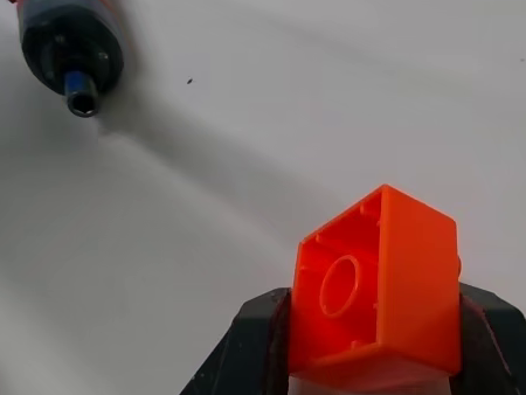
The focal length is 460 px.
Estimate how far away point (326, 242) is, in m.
0.099
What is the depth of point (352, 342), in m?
0.082
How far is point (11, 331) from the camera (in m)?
0.136
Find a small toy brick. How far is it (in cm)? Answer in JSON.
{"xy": [378, 291], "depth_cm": 8.3}
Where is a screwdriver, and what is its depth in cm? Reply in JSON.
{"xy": [66, 35], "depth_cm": 16.5}
